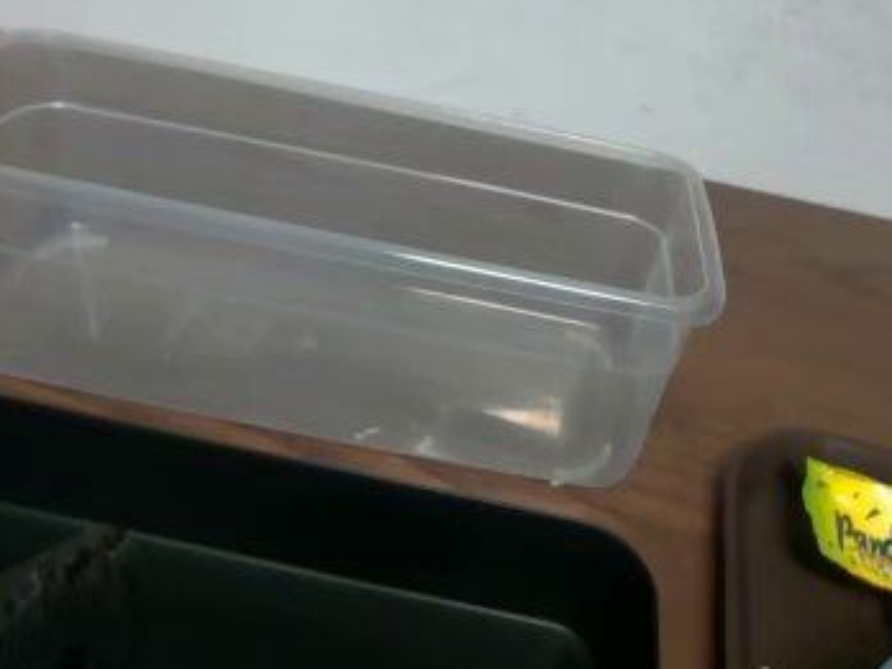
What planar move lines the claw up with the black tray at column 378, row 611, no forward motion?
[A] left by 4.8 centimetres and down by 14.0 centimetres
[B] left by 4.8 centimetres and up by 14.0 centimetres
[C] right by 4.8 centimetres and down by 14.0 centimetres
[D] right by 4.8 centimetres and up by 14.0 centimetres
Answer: A
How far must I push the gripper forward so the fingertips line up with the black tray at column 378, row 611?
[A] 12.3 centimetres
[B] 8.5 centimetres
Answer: A
